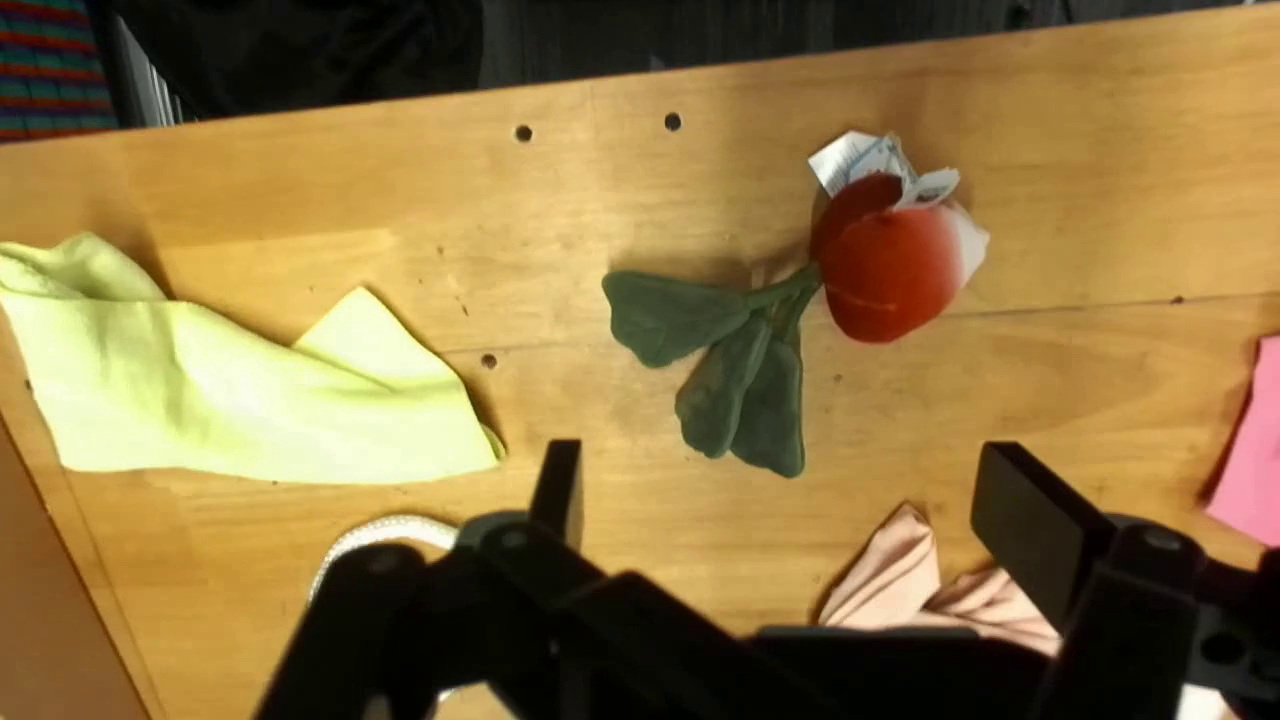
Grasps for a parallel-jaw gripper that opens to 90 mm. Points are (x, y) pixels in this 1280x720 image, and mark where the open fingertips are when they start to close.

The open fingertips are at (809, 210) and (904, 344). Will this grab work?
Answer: Yes

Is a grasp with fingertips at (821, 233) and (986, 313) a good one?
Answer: No

